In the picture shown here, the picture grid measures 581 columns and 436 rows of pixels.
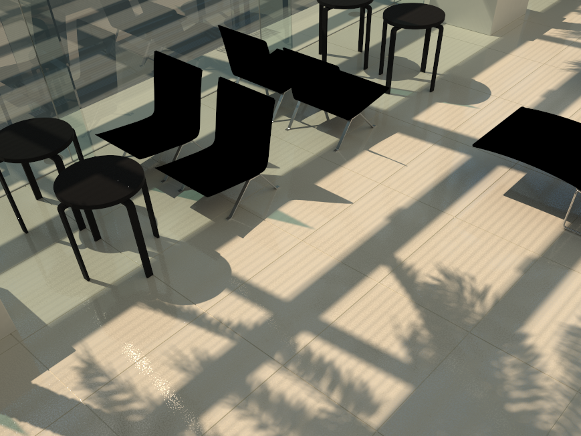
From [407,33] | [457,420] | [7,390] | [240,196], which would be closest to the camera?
[457,420]

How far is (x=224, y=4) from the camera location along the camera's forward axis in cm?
708

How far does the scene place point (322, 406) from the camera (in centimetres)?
372

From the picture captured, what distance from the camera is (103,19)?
237 inches

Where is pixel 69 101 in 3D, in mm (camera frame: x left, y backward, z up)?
(2029, -5626, 1038)

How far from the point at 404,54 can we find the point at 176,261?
468 centimetres

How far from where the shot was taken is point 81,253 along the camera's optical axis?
507 cm

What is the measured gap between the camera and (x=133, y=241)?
5185 millimetres

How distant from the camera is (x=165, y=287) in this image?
4.70 meters

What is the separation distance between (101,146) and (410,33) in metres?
4.61

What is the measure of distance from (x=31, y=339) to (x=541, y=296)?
3.91 meters

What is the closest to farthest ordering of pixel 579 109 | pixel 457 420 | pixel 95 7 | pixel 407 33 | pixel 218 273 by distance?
pixel 457 420 → pixel 218 273 → pixel 95 7 → pixel 579 109 → pixel 407 33

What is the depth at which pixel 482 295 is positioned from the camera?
4.52m

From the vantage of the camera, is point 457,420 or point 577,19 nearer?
point 457,420

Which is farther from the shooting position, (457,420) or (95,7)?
(95,7)

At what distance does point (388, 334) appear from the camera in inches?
166

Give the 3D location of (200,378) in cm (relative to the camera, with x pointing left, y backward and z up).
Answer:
(63, -393, -111)

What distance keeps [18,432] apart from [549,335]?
3.75m

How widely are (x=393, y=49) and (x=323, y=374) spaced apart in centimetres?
427

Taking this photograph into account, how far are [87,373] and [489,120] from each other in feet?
16.3

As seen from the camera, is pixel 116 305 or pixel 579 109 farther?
pixel 579 109

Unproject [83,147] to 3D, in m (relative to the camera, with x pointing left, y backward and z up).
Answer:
(2.02, -5.91, 0.67)

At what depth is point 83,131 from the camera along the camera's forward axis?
18.8ft
